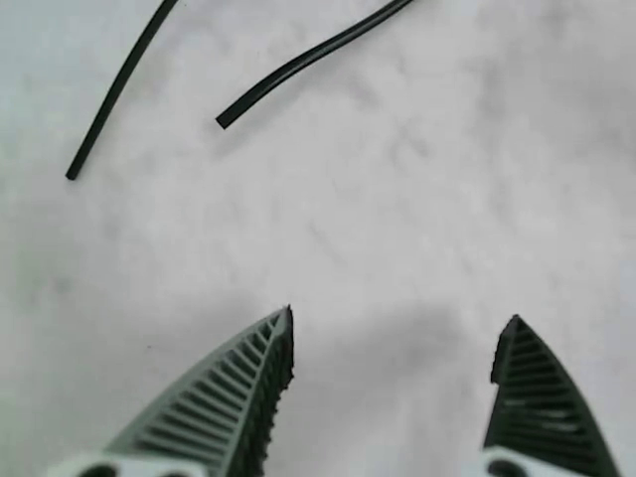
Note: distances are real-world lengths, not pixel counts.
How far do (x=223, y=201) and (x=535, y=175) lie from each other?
0.090 meters

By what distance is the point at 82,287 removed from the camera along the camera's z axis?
0.453 ft

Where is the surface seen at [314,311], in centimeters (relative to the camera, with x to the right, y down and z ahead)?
(0.2, 2.3, 13.0)

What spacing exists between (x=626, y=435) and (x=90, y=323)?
0.506 ft

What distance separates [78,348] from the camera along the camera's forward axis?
0.136 metres

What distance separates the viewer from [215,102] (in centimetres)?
13.9

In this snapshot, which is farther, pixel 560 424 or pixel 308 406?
pixel 308 406

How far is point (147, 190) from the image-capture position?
0.139m

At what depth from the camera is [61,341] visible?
13.7 centimetres

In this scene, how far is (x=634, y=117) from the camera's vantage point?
126 mm

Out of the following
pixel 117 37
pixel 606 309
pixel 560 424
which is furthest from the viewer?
pixel 117 37

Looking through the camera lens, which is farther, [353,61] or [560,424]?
[353,61]

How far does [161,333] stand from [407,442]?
0.077 metres

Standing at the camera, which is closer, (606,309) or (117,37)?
(606,309)

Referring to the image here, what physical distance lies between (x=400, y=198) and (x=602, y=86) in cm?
6.5

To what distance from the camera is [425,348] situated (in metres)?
0.127

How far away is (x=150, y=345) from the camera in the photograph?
0.134 metres

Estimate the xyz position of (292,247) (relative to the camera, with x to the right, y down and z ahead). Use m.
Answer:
(-0.004, 0.004, 0.132)

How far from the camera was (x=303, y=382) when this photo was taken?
5.08 inches

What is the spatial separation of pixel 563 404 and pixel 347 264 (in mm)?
62

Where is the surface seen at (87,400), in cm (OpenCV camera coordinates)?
(-6.5, 5.0, 13.4)

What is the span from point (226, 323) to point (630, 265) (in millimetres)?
114

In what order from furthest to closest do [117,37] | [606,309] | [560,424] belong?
[117,37]
[606,309]
[560,424]
